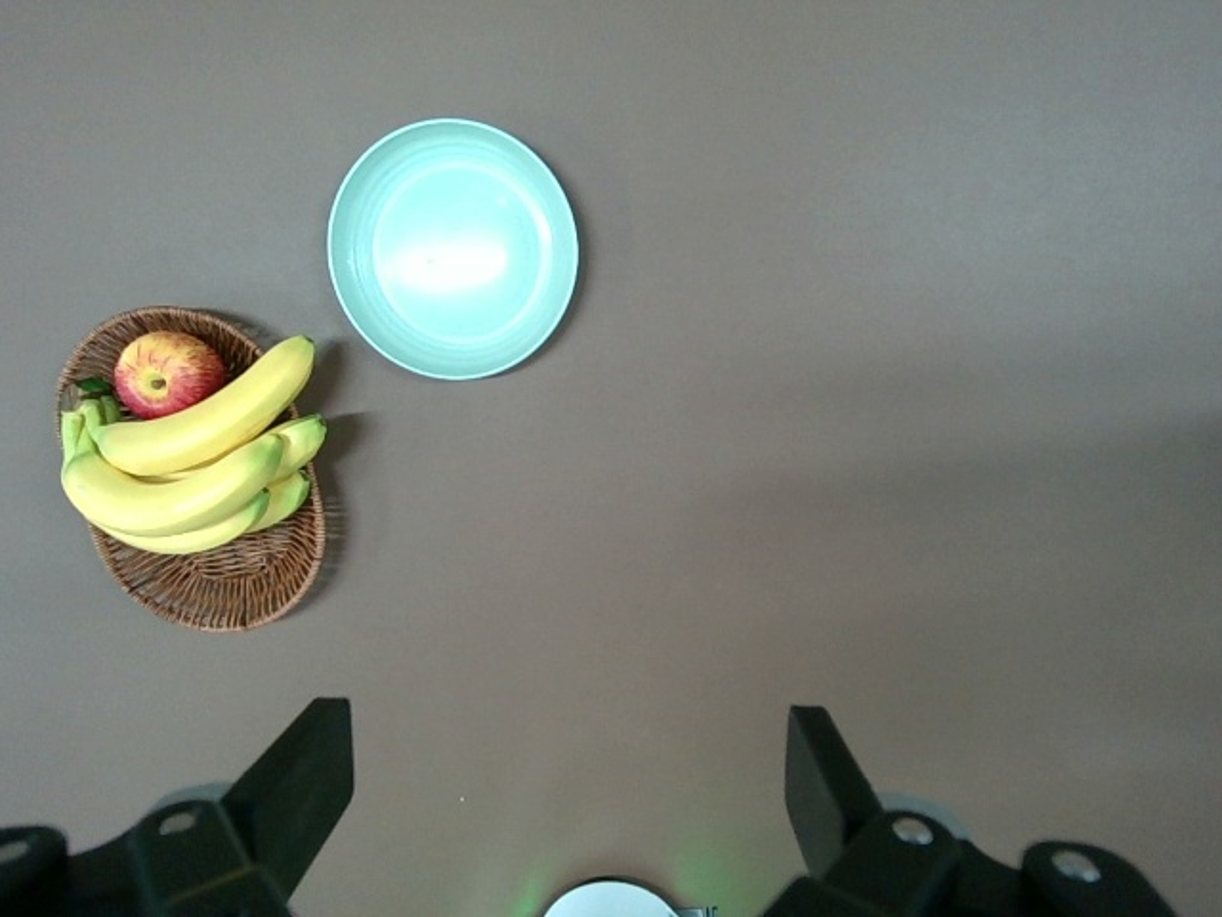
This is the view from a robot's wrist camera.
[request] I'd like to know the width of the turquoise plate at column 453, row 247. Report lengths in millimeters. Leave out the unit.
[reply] 197
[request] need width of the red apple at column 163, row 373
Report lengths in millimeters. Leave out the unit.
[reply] 77
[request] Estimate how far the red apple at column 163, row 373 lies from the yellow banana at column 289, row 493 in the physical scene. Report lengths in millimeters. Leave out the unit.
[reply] 128
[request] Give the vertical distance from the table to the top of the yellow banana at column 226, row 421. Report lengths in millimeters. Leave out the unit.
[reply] 93
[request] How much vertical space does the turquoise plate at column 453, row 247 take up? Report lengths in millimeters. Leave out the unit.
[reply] 20
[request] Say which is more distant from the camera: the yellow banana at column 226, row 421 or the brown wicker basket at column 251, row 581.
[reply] brown wicker basket
